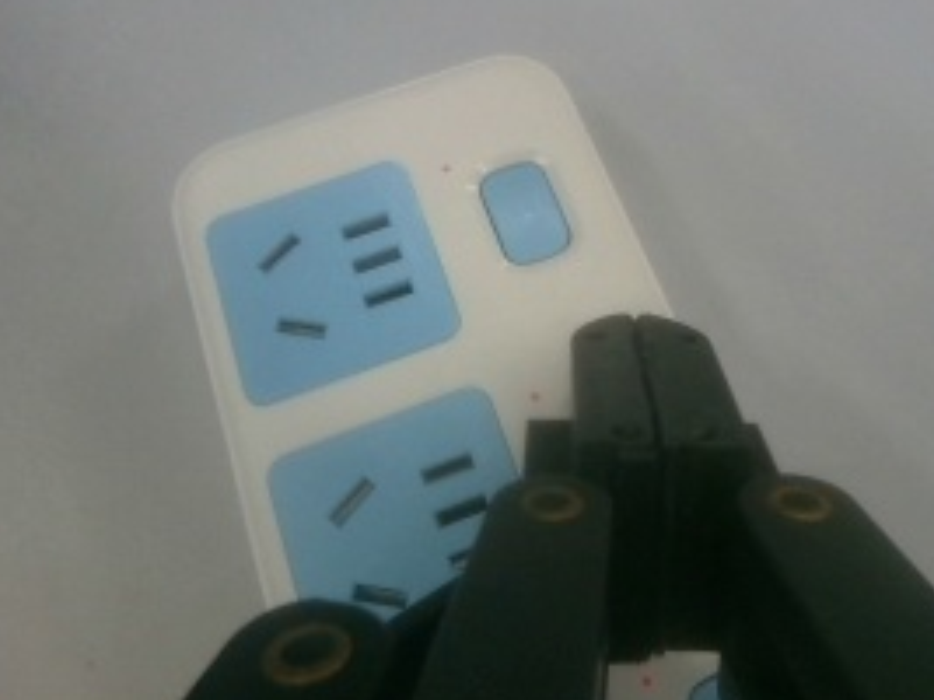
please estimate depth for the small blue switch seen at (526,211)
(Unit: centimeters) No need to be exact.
13 cm
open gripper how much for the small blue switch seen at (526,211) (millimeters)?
11 mm
